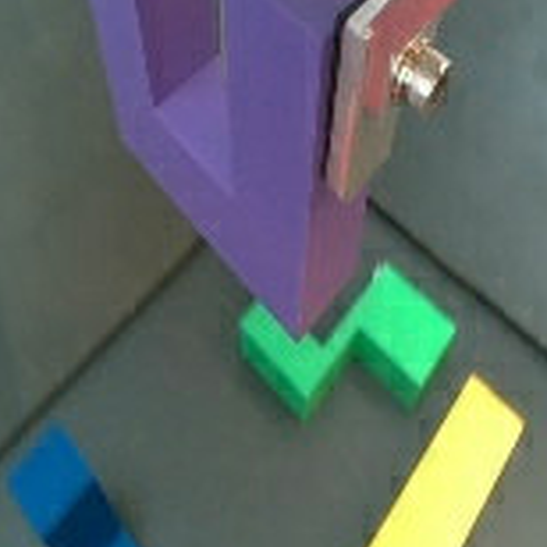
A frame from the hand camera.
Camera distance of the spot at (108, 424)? roughly 0.382m
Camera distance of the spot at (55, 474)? roughly 0.265m
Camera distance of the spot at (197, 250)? roughly 0.445m
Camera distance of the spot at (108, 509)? roughly 0.293m
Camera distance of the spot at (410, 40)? roughly 0.118m
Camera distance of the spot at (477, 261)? roughly 0.421m
